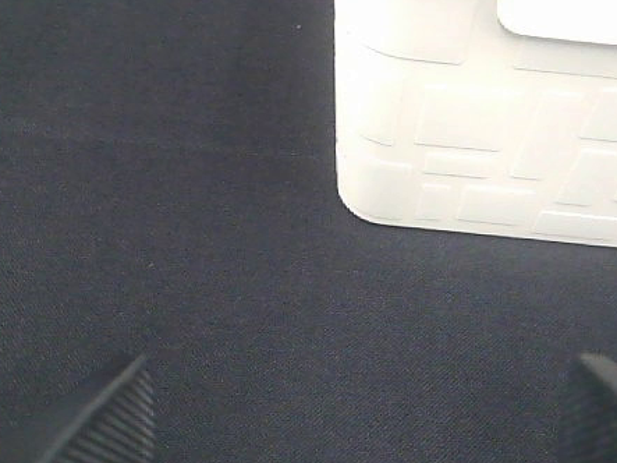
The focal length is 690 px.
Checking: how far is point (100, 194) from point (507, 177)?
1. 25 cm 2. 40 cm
1. 25 cm
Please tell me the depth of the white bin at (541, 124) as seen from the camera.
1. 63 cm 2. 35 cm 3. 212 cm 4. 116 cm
2. 35 cm
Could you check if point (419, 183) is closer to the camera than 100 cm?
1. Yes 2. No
1. Yes
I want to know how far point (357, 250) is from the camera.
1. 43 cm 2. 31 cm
1. 43 cm
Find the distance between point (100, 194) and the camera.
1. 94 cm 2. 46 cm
2. 46 cm
